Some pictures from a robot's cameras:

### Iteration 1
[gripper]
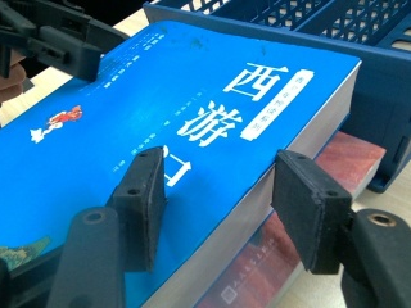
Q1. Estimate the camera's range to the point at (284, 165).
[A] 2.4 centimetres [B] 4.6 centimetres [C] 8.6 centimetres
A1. [C] 8.6 centimetres


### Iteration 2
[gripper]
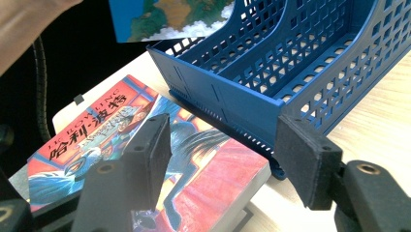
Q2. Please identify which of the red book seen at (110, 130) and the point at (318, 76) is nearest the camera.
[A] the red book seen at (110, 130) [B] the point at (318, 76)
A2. [B] the point at (318, 76)


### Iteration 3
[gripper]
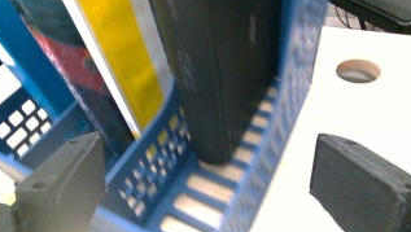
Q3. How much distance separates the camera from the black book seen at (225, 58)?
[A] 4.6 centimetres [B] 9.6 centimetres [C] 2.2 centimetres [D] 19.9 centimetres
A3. [D] 19.9 centimetres

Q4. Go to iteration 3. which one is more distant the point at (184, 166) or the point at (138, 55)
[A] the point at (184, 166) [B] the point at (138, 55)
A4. [A] the point at (184, 166)

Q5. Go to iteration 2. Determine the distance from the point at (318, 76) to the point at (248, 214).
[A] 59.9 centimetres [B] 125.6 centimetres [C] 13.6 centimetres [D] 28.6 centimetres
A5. [C] 13.6 centimetres

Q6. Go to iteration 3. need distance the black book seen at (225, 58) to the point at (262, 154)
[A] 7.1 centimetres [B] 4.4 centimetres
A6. [A] 7.1 centimetres

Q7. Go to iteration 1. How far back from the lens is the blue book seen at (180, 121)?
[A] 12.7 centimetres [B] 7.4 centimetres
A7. [A] 12.7 centimetres

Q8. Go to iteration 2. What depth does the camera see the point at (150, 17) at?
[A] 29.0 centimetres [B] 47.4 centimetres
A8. [A] 29.0 centimetres

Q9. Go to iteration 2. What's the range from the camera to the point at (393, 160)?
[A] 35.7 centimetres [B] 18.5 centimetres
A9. [B] 18.5 centimetres

